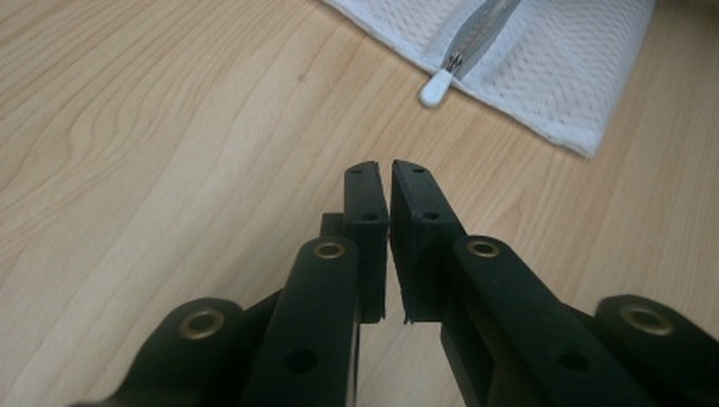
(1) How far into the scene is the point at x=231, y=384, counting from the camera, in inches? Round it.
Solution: ~2 inches
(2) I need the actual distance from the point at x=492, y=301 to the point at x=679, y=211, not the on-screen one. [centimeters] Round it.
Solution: ~19 centimeters
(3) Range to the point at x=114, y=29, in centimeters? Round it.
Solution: ~16 centimeters
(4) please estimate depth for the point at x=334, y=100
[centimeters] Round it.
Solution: ~17 centimeters
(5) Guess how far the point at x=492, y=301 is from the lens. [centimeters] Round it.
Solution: ~6 centimeters
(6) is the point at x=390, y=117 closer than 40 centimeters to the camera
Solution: yep
